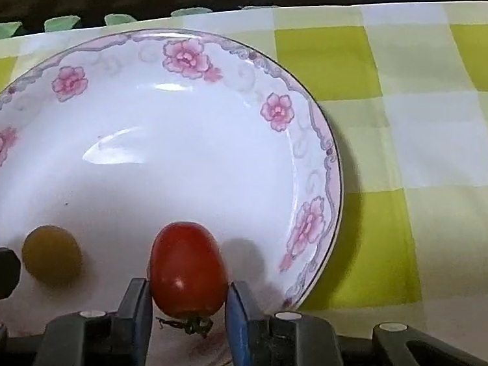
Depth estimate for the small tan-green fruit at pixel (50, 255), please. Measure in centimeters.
It's 19.7 cm away.
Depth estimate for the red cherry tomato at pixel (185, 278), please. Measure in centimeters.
It's 13.6 cm away.
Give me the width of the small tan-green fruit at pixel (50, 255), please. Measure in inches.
1.1 in or so.
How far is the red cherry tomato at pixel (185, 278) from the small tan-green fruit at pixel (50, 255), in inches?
It comes to 3.3 in.
